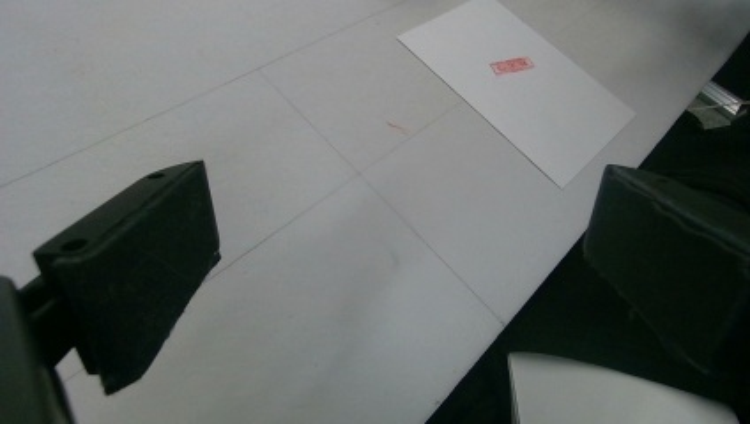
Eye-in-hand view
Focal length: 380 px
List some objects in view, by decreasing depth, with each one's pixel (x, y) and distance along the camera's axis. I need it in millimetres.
1. white paper sheet: [545, 105], 262 mm
2. white paper sheet: [545, 389], 219 mm

